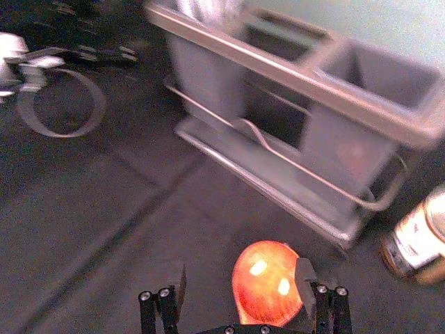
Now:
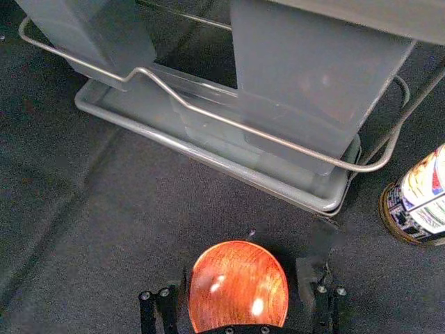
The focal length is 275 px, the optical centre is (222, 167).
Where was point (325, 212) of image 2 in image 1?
[340, 240]
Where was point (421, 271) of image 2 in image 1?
[404, 300]
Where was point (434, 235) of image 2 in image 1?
[415, 270]
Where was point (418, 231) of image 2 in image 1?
[404, 264]
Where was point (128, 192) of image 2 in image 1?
[201, 198]
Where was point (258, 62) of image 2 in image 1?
[321, 133]
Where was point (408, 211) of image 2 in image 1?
[398, 248]
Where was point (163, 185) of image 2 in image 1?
[226, 198]
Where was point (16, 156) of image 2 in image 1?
[125, 155]
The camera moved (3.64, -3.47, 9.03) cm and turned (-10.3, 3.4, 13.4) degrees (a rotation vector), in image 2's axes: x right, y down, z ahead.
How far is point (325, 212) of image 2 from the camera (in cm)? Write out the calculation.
In image 1: (340, 240)
Lens distortion: small
With the camera's turn undone = (340, 240) rotated by (10.3, -3.4, -13.4) degrees = (326, 162)
Disparity in y = 162 − 212 = -50 px
Pixels from centre = 162 − 167 = -5 px
Depth = (focal length × move down − pixels from centre × move ahead) ÷ disparity = (275 × (-3.47) − (-5) × 9.03) ÷ (-50) = (-954.25 − (-45.15)) ÷ (-50) = -909.1 ÷ (-50) = 18.2 cm
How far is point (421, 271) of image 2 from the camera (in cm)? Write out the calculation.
In image 1: (404, 300)
Lens distortion: small
With the camera's turn undone = (404, 300) rotated by (10.3, -3.4, -13.4) degrees = (391, 201)
Disparity in y = 201 − 271 = -70 px
Pixels from centre = 201 − 167 = 34 px
Depth = (focal length × move down − pixels from centre × move ahead) ÷ disparity = (275 × (-3.47) − 34 × 9.03) ÷ (-70) = (-954.25 − 307.02) ÷ (-70) = -1261.27 ÷ (-70) = 18.0 cm
